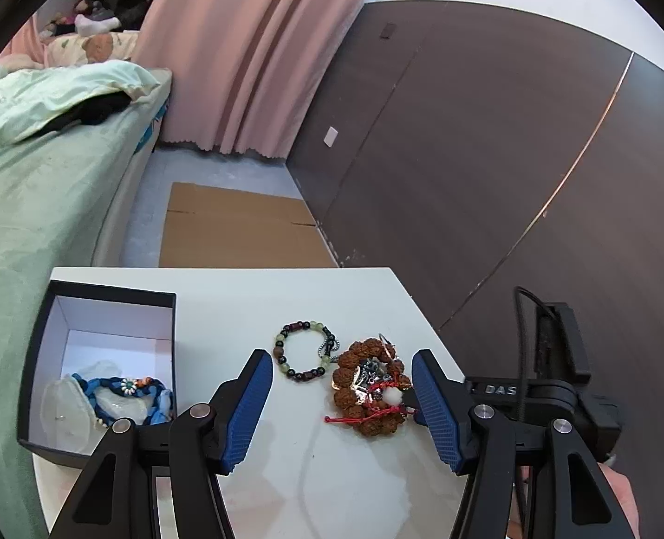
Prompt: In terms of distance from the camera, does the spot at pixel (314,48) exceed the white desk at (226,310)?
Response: Yes.

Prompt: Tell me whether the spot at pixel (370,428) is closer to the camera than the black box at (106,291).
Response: No.

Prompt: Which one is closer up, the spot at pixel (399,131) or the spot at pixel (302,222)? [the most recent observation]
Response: The spot at pixel (399,131).

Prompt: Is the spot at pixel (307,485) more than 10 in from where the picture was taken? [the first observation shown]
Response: No.

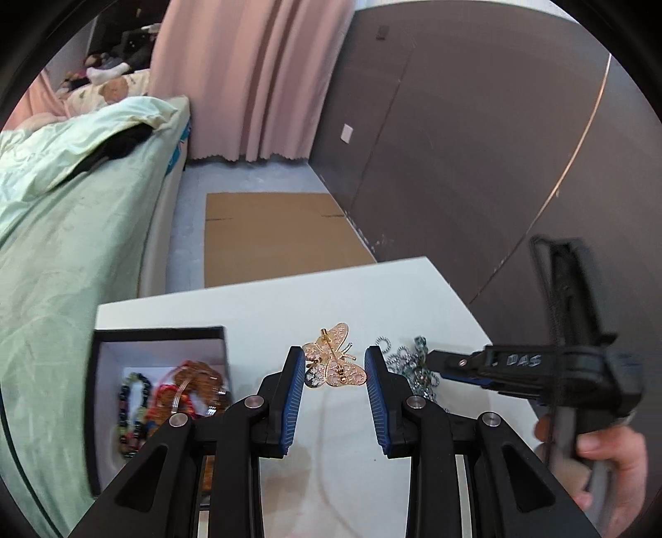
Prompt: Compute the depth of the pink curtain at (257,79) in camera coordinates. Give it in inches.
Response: 38.2 in.

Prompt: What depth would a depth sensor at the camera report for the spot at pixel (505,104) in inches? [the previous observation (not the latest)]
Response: 22.0 in.

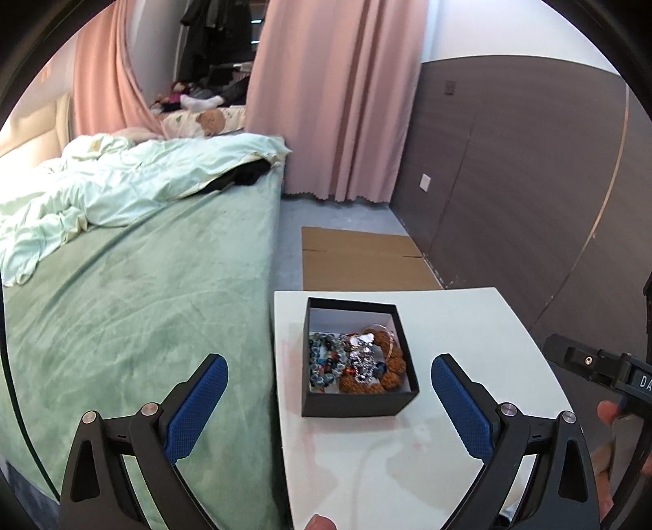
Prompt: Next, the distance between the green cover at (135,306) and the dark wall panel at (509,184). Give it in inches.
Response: 44.1 in.

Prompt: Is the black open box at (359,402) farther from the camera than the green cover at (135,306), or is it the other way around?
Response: The green cover.

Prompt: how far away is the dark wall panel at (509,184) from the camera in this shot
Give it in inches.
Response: 27.6 in.

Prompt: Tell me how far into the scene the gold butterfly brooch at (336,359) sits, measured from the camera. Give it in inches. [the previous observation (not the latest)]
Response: 5.0 in.

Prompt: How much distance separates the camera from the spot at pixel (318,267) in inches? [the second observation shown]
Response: 37.6 in.

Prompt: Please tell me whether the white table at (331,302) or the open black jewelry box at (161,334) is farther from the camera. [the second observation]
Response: The white table.

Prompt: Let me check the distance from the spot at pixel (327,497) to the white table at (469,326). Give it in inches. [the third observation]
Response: 12.7 in.

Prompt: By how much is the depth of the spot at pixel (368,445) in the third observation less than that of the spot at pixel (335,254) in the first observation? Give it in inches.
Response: 38.7 in.

